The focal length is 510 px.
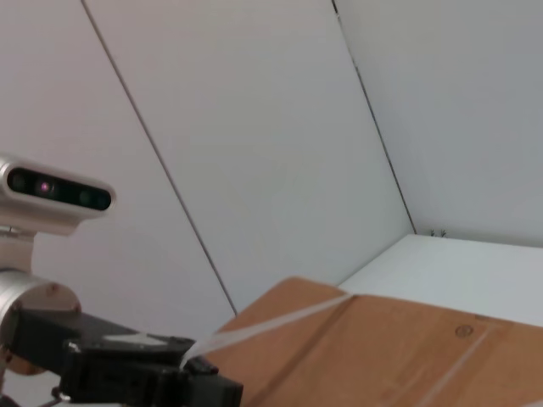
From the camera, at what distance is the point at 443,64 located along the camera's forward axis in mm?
826

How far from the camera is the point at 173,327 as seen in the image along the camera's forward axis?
2.833ft

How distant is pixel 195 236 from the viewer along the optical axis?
871 mm

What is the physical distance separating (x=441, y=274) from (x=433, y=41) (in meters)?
0.387

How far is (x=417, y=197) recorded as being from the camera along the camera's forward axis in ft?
3.404

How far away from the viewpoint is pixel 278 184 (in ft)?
3.084

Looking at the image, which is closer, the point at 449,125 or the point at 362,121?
the point at 449,125

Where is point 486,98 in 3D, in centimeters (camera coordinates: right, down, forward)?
(32.0, -16.2, 79.3)

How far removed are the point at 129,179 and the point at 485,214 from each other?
1.996 feet

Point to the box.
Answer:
(407,357)

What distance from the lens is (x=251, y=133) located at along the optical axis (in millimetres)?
904

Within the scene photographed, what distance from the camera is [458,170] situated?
2.983 feet

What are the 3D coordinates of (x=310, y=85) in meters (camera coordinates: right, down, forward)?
(0.061, -0.221, 0.951)

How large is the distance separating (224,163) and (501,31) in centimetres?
46.5

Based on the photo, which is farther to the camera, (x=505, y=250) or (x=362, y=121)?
(x=362, y=121)

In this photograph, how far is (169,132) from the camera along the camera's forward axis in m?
0.833

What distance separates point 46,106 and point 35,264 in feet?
0.753
